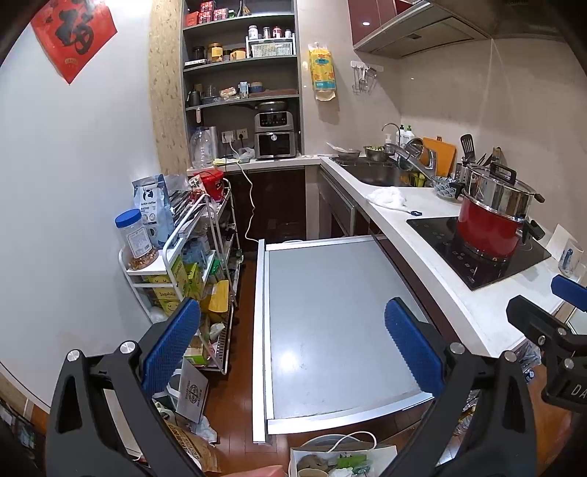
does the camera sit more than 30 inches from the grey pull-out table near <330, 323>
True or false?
False.
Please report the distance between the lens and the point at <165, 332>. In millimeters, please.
I'd estimate 77 millimeters.
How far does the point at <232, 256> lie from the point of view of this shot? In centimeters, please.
The depth is 159.4 centimeters.
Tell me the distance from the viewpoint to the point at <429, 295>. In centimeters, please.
Roughly 40.9 centimeters from the viewpoint.
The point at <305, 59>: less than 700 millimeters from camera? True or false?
False.
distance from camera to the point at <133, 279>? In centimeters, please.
Around 59.8 centimeters.
